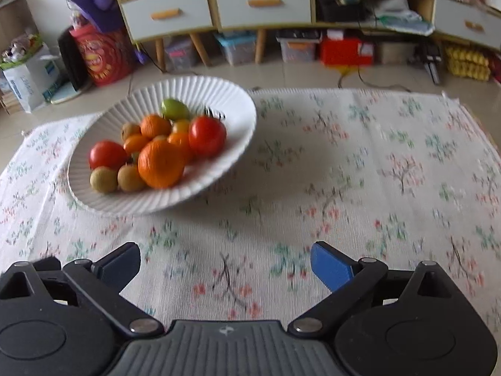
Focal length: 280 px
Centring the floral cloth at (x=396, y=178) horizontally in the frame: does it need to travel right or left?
Left
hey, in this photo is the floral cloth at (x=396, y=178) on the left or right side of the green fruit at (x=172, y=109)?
Right
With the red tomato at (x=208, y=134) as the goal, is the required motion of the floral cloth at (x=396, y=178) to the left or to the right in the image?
Left
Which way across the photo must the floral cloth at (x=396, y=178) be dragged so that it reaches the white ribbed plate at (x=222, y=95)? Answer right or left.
Left
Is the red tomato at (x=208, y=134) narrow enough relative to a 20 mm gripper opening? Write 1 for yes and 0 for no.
0
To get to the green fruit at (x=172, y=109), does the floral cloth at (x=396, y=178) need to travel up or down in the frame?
Up
